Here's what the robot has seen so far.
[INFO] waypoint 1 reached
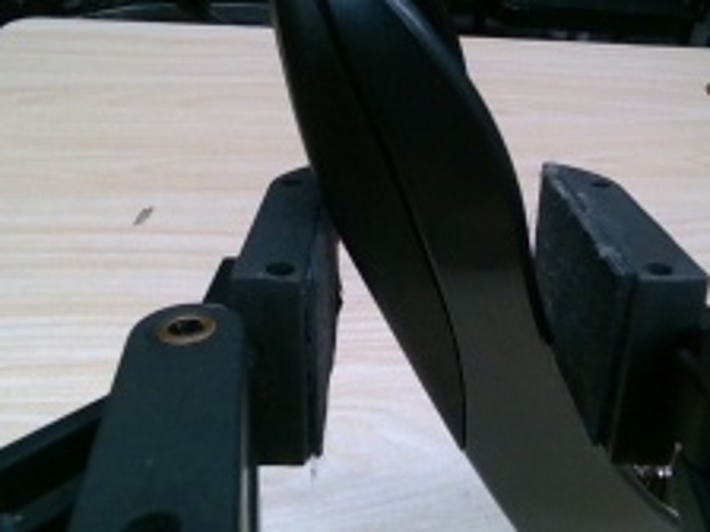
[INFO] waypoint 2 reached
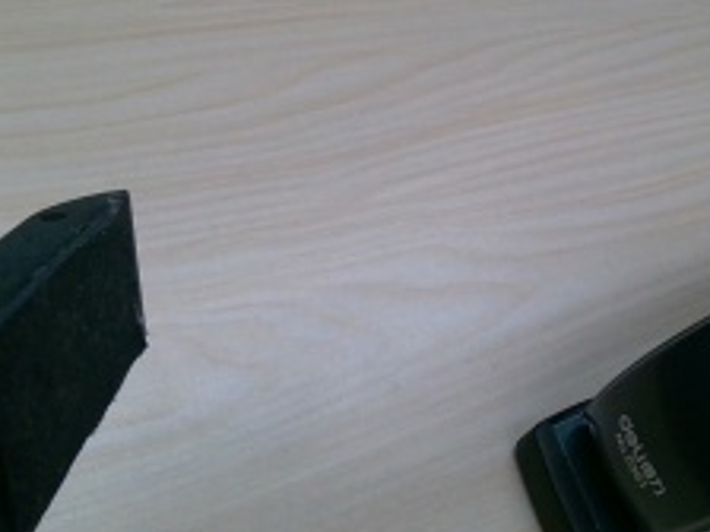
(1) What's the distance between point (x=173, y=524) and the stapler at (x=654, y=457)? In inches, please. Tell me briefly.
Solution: About 5.1 in, straight-line.
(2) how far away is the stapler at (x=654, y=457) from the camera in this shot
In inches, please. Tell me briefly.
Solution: It's roughly 6.9 in from the lens.
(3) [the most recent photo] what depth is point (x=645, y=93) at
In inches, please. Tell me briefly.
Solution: It's about 12.8 in away.
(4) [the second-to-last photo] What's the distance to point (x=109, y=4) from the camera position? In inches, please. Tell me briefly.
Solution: 69.6 in from the camera.
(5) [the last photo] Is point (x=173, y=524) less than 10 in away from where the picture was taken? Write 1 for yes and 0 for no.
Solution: 1
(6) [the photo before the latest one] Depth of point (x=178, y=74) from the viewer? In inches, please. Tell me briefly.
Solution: I'd estimate 18.1 in.
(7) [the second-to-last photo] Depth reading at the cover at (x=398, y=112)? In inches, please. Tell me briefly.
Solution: Looks like 3.2 in.
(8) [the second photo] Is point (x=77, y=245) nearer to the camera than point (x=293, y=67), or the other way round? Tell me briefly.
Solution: Point (x=77, y=245) is nearer.
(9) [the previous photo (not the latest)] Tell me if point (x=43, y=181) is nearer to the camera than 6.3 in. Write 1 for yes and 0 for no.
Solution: 0
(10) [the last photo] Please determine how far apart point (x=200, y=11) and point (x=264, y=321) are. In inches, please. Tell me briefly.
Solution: Roughly 6.5 in in a straight line.
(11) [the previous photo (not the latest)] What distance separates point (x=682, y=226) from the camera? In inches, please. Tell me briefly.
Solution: Around 15.6 in.
